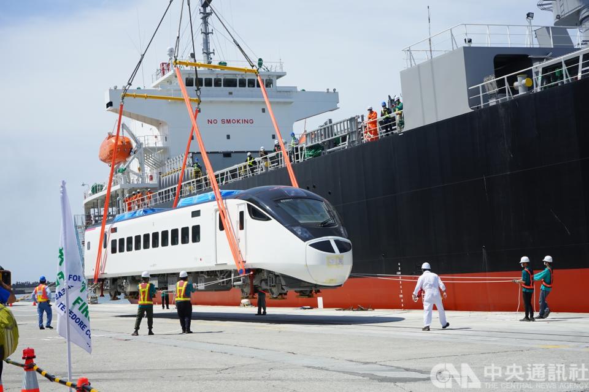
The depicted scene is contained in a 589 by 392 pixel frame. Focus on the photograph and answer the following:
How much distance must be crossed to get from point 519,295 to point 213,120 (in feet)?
86.6

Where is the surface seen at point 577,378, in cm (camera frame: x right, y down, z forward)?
(326, 211, 789)

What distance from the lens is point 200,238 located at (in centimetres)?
2056

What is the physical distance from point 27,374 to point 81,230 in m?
42.1

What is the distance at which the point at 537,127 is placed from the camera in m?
17.2

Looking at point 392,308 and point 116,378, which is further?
point 392,308

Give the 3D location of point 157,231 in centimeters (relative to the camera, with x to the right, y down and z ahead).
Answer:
(-459, 118, 2298)

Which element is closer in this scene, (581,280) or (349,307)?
(581,280)

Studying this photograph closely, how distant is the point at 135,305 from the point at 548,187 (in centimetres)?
3240

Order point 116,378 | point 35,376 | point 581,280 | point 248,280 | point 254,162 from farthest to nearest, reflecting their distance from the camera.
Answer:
point 254,162
point 248,280
point 581,280
point 116,378
point 35,376

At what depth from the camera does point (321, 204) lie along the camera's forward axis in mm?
18438

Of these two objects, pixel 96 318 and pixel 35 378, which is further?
pixel 96 318

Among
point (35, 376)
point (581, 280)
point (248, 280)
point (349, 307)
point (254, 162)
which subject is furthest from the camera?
point (254, 162)

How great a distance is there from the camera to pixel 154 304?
133 feet

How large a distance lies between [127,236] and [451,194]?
39.8 ft

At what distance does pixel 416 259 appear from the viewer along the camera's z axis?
814 inches

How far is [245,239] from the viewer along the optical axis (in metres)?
18.6

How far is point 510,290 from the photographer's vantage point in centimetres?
1770

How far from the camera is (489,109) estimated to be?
60.7 ft

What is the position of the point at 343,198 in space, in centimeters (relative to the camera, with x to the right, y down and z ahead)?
(172, 10, 2406)

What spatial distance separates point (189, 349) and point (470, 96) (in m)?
11.7

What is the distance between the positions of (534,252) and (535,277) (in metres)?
1.48

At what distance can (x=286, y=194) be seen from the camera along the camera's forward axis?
18359 millimetres
